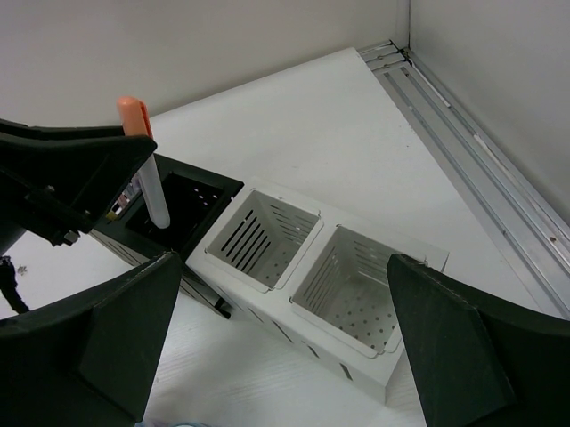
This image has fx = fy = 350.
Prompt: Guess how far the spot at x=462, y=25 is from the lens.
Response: 50.1cm

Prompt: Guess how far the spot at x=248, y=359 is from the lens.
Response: 37.1cm

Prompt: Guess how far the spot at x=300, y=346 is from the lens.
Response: 31.7cm

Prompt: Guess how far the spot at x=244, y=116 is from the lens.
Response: 60.0cm

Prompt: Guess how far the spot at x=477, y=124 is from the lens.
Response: 54.7cm

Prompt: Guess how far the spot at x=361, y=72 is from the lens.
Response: 59.7cm

